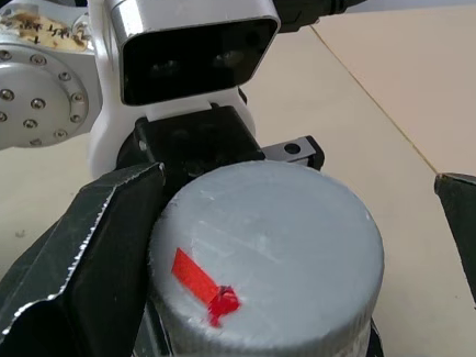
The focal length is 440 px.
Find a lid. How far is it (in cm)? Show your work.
Position in the image: (265, 257)
Endpoints: (149, 246), (377, 296)
Size in pixels = sqrt((377 - 149)^2 + (296 - 246)^2) = 233 px
Real size: about 4.4 cm
Depth = focal length * real size / size in pixels = 440 * 4.4 / 233 = 8.3 cm
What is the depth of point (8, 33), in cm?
16.7
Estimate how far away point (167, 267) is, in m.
0.08
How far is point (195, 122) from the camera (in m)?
0.14
